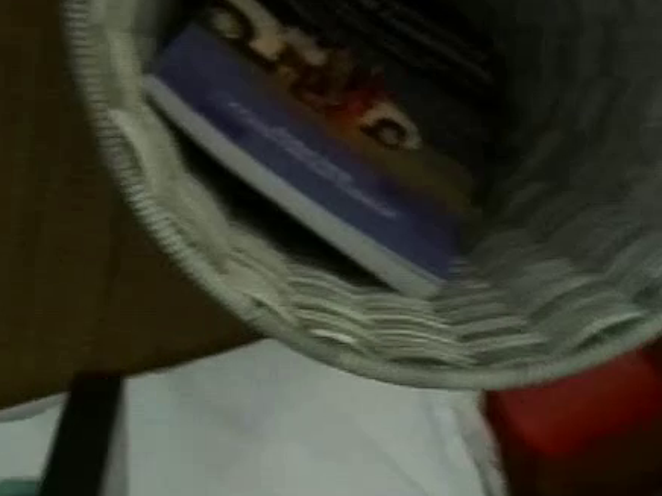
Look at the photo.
the cloth near (296, 475) depth estimate ... 678 millimetres
depth to the spot at pixel (551, 449) ... 668 millimetres
sensor-to-spot at pixel (260, 337) distance ... 677 millimetres
real distance the cloth near (296, 475) to the spot at pixel (551, 449) ... 152 millimetres
the spot at pixel (513, 138) depth (from camera) ... 612 millimetres
